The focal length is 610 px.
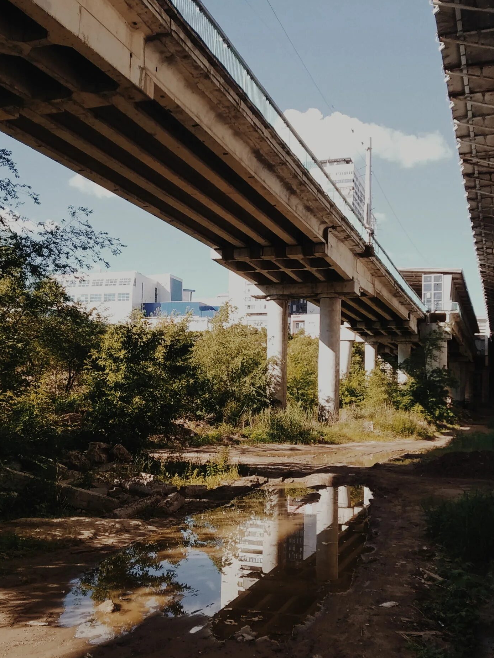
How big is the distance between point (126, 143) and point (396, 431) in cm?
1916

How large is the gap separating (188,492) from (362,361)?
43458 mm

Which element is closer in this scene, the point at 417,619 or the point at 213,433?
the point at 417,619

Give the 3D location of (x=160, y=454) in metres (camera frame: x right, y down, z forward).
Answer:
(-2.31, 3.37, 16.14)

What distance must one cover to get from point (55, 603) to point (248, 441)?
16.6m

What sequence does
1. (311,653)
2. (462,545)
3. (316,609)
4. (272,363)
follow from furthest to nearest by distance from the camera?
1. (272,363)
2. (462,545)
3. (316,609)
4. (311,653)

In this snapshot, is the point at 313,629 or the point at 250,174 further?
the point at 250,174

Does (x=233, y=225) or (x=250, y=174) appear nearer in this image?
(x=250, y=174)

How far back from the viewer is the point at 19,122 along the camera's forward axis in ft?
44.2

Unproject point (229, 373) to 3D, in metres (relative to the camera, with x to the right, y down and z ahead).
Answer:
(-0.76, 1.90, 26.01)

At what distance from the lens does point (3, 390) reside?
10.7 metres

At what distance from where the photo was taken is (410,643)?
4907 millimetres

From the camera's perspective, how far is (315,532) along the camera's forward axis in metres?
9.04

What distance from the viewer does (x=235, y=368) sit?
85.5ft

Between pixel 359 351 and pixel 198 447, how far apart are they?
39.2 metres

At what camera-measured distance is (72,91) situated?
1128 centimetres

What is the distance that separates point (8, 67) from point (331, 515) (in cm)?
962

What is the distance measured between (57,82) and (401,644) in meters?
10.8

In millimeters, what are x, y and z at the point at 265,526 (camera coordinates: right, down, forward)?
(279, 3049, 9281)

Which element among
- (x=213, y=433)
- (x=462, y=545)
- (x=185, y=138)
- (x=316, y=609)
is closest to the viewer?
(x=316, y=609)

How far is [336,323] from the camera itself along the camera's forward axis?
28358 mm

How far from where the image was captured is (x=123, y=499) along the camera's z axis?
33.9 ft

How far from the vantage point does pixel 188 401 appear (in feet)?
47.6
